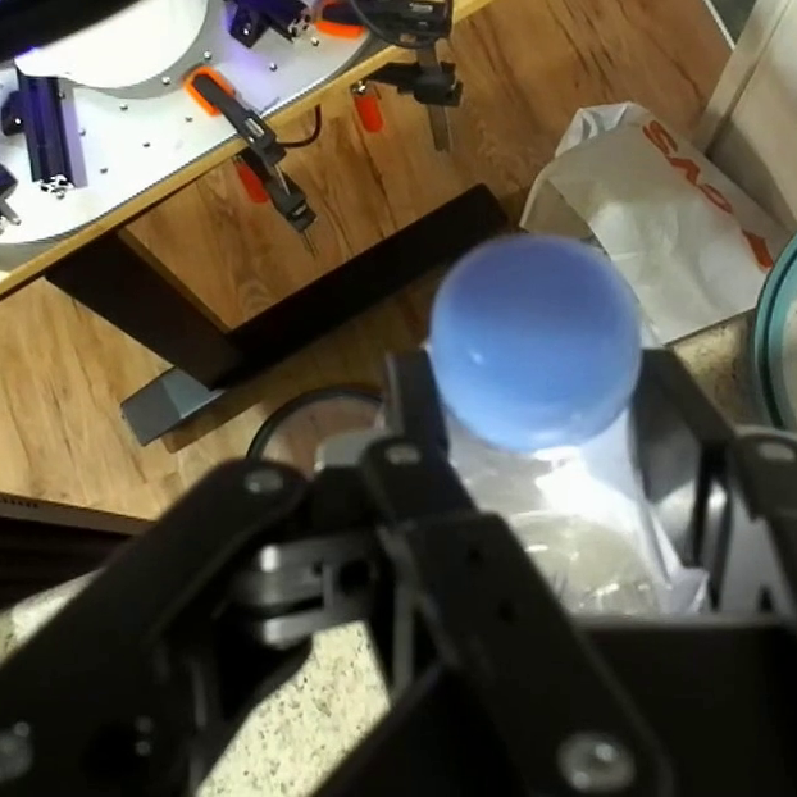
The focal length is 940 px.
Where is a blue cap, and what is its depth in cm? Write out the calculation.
Location: (533, 340)
Edges: (535, 236), (535, 450)
Apparent span = 450 - 236 = 214 px
Real span ~ 3.6 cm
Distance = focal length * real span / apparent span = 940 * 3.6 / 214 = 15.8 cm
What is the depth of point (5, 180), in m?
0.763
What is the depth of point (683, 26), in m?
1.651
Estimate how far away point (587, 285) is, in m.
0.149
